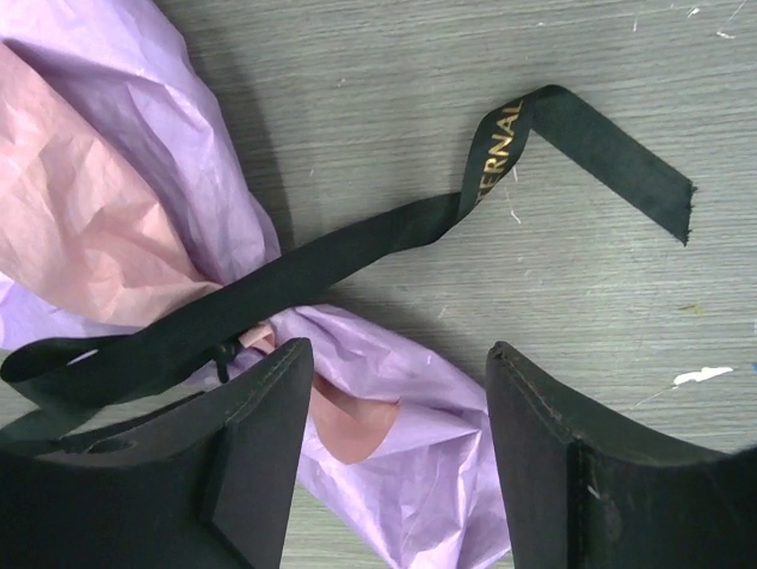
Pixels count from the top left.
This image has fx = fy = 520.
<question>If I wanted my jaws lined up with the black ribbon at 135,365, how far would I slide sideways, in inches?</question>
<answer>Left: 4.5 in.</answer>
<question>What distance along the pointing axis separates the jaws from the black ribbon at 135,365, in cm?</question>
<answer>3.6 cm.</answer>
